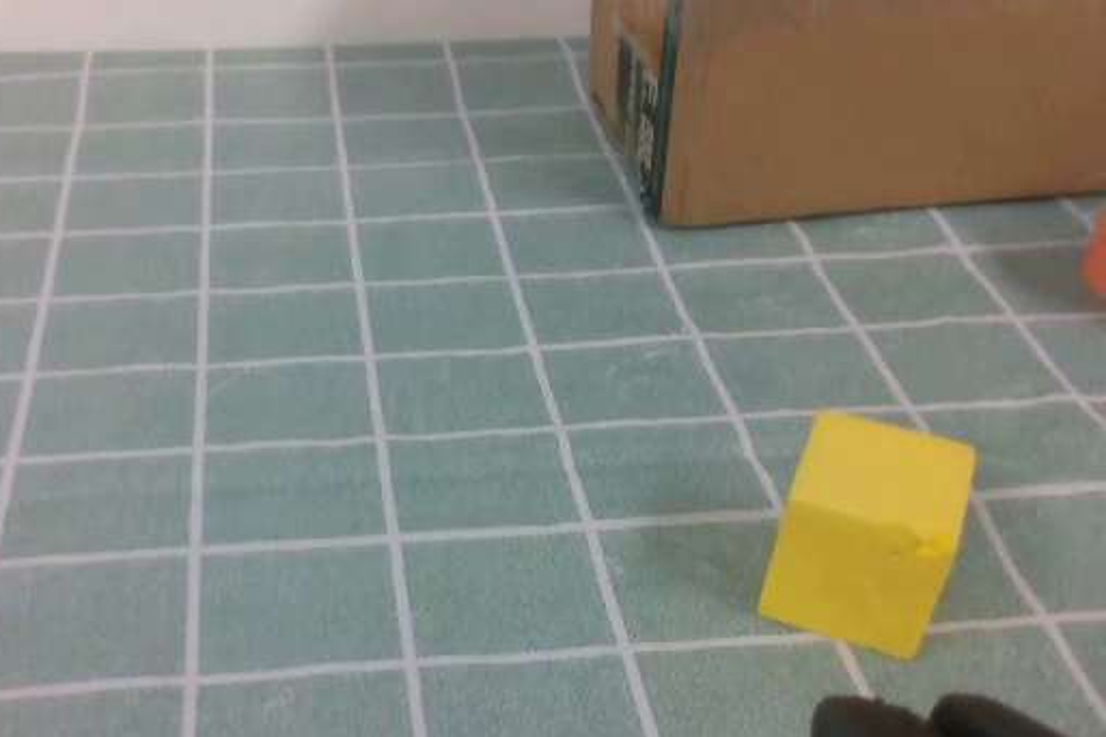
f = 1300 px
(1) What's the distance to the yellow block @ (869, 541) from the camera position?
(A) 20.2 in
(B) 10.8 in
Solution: B
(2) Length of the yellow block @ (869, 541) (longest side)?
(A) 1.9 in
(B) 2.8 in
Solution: A
